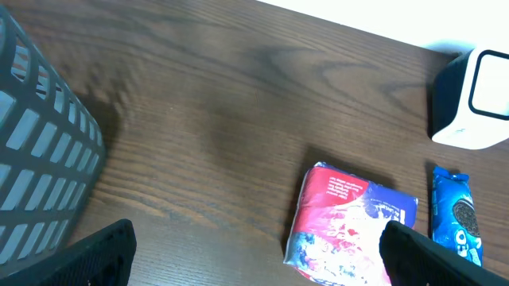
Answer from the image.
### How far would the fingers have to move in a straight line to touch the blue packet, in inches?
13.7

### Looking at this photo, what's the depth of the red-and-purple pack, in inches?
11.0

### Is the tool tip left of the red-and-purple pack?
Yes

